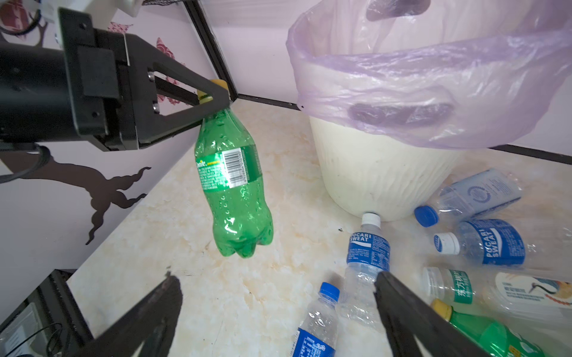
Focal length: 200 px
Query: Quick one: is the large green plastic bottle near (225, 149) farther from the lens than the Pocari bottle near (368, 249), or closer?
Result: Closer
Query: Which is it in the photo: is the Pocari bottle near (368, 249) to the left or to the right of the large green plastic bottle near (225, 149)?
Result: Right
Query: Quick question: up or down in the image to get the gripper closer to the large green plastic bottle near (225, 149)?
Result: Up
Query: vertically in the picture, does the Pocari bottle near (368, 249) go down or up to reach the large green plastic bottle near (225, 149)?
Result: Up
